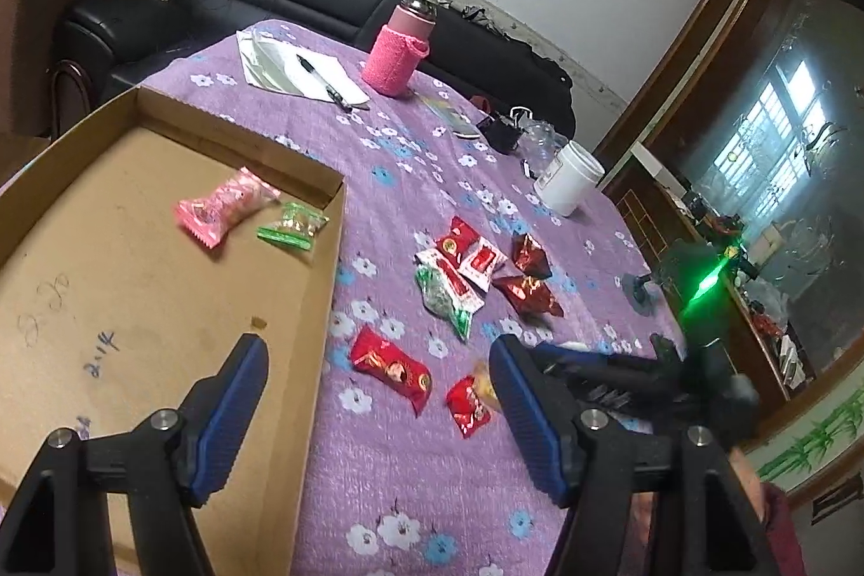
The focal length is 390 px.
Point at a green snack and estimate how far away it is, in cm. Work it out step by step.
Position in the image: (438, 301)
Opposite edges: (416, 268), (468, 336)
Apparent span = √((468 − 416)² + (336 − 268)²) = 86 px
Real span ≈ 7.1 cm
Distance = focal length × real span ÷ apparent span = 390 × 7.1 ÷ 86 = 32.2 cm
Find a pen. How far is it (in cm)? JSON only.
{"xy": [336, 97], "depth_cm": 51.3}
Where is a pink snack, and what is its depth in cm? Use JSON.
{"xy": [209, 218], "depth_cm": 24.0}
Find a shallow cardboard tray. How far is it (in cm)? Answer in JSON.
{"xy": [78, 272], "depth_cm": 18.2}
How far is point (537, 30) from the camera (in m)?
1.557
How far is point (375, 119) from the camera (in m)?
0.528
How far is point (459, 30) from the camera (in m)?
1.453
